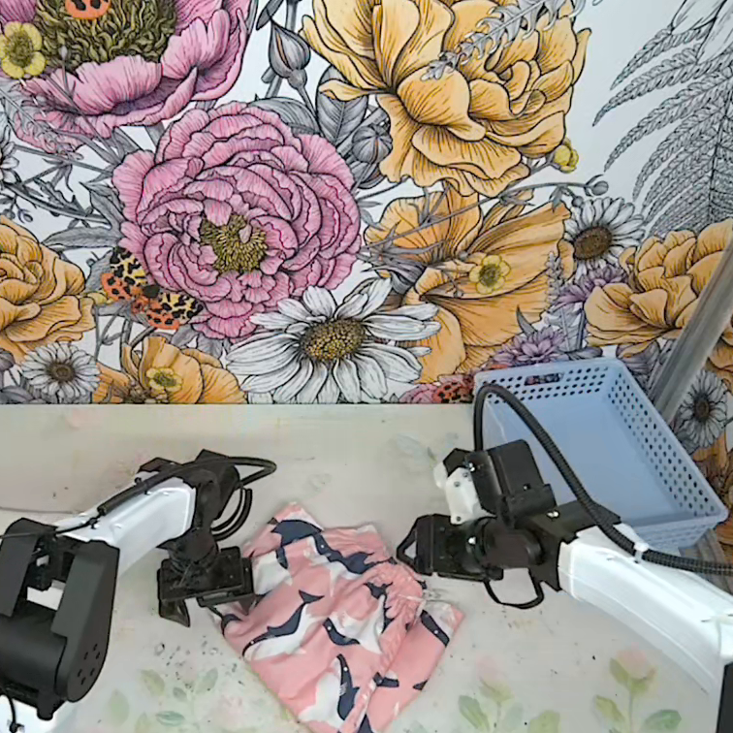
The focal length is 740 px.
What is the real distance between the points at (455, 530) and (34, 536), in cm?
45.0
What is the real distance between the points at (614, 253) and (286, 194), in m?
0.479
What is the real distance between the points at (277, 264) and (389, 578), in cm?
47.7
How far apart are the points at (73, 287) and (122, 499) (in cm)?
55.0
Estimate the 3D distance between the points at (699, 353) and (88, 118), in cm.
96.0
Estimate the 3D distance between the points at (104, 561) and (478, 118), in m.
0.722
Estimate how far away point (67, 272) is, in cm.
107.4
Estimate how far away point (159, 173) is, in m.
0.963
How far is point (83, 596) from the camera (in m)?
0.565
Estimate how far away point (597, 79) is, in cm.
88.0
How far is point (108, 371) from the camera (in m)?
1.220
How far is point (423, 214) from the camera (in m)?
1.015
